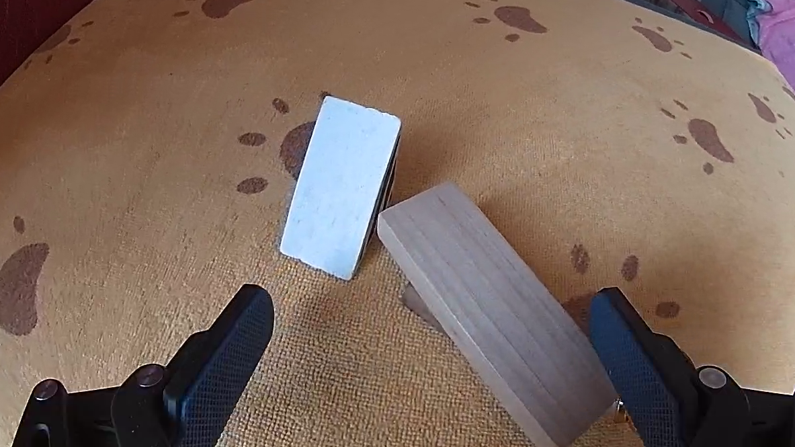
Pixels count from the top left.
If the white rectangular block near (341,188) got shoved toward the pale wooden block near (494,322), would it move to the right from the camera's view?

Yes

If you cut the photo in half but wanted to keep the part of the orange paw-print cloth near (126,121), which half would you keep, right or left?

Left

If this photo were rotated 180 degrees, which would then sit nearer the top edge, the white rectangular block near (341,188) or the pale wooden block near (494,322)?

The pale wooden block

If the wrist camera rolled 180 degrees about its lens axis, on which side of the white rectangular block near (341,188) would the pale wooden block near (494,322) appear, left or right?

Left

